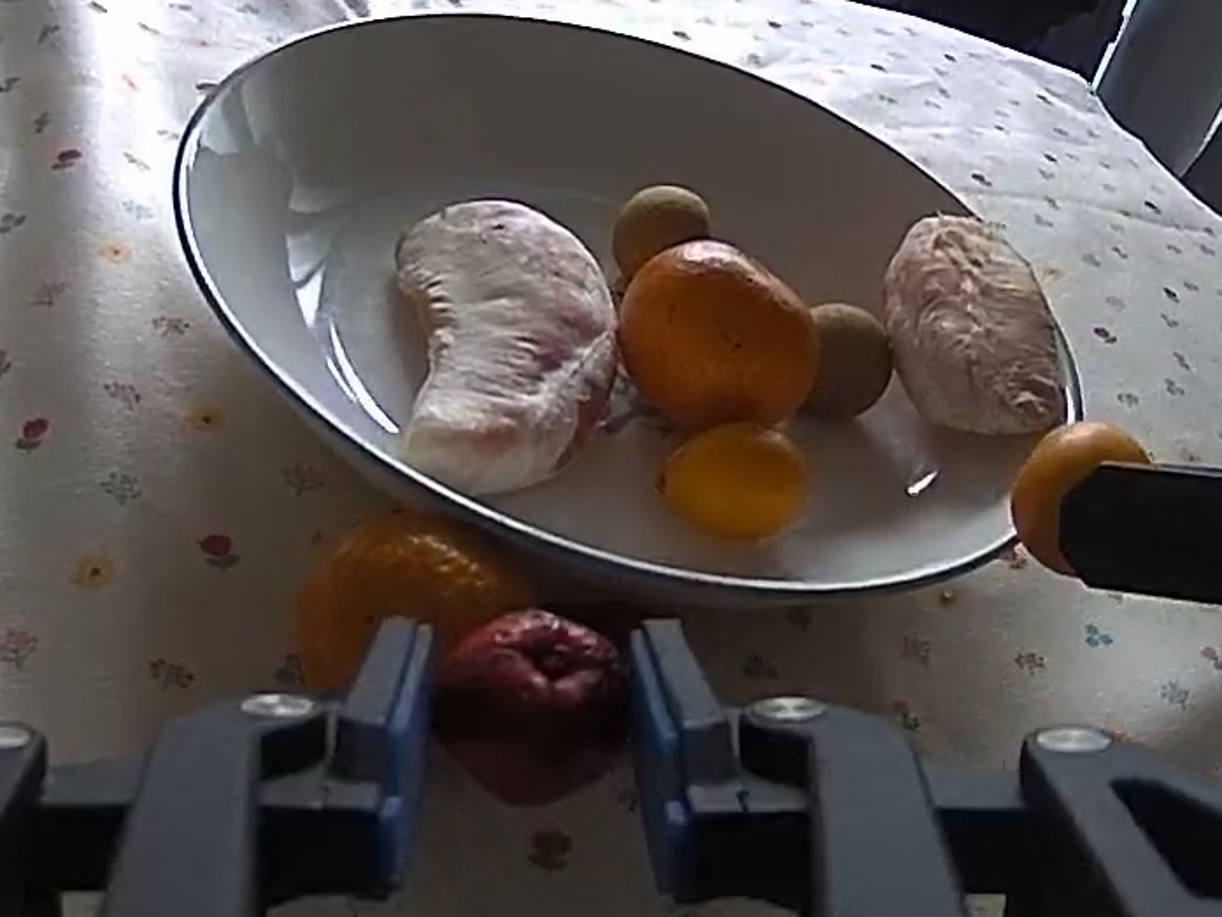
Reading the photo as a north-up map, which of the dark red wrinkled fruit located at (x=530, y=693) or the large orange located at (x=714, y=330) would you reach first when walking in from its southern edge?

the dark red wrinkled fruit

A rope from the camera is just long enough to reach the large orange located at (x=714, y=330). Would it reach the dark red wrinkled fruit located at (x=530, y=693) too?

yes

If the dark red wrinkled fruit located at (x=530, y=693) is struck on the side facing away from the large orange located at (x=714, y=330), which way does it get knocked from the camera's view, right or left?

right

A robot ignoring depth compares the image sizes of the large orange located at (x=714, y=330) and the dark red wrinkled fruit located at (x=530, y=693). Would it overestimate or underestimate the true size of the dark red wrinkled fruit located at (x=530, y=693) relative to the large orange located at (x=714, y=330)?

overestimate

Is the white bowl located at (x=355, y=132) closer to the left or right edge of the photo?

left

